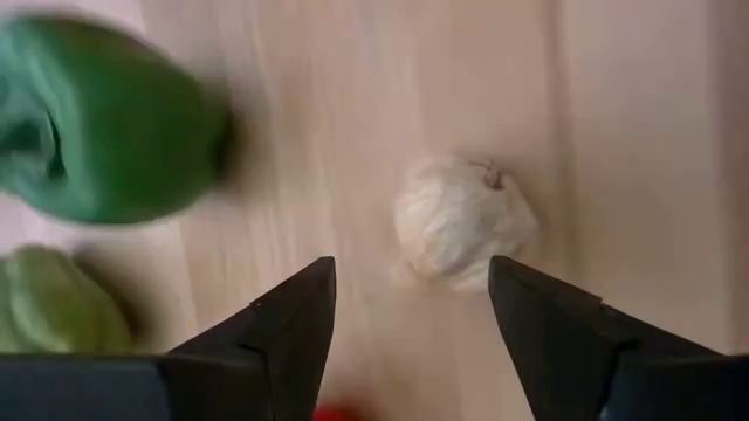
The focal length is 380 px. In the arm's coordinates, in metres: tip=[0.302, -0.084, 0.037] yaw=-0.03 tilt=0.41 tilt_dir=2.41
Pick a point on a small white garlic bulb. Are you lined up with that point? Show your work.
Small white garlic bulb: pixel (466, 222)
Where the gripper would land: (426, 265)
Offset right in the picture ≈ 0.014 m
Offset up in the picture ≈ 0.014 m
Picture right, in the arm's axes = (cos(yaw), sin(yaw)) = (cos(-0.03), sin(-0.03)) = (1.000, -0.030)
Picture up, in the arm's axes = (-sin(yaw), cos(yaw)) = (0.030, 1.000)
Move = offset right · picture right + offset up · picture up = 0.014 · (1.000, -0.030) + 0.014 · (0.030, 1.000) = (0.014, 0.014) m
Goal = tip + move = (0.302, -0.084) + (0.014, 0.014) = (0.316, -0.070) m
Distance to move = √(0.014² + 0.014²) = 0.01980 m
Lined up (within 0.02 m)? 0.01980 < 0.02, so yes
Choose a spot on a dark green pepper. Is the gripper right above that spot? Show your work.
Dark green pepper: pixel (112, 122)
Where the gripper would land: (426, 265)
Offset right in the picture ≈ -0.101 m
Offset up in the picture ≈ 0.048 m
Picture right, in the arm's axes = (cos(yaw), sin(yaw)) = (cos(-0.03), sin(-0.03)) = (1.000, -0.030)
Picture up, in the arm's axes = (-sin(yaw), cos(yaw)) = (0.030, 1.000)
Move = offset right · picture right + offset up · picture up = -0.101 · (1.000, -0.030) + 0.048 · (0.030, 1.000) = (-0.100, 0.051) m
Goal = tip + move = (0.302, -0.084) + (-0.100, 0.051) = (0.202, -0.033) m
Distance to move = √((-0.100)² + 0.051²) = 0.112 m
Lined up (within 0.02 m)? 0.112 ≥ 0.02, so no
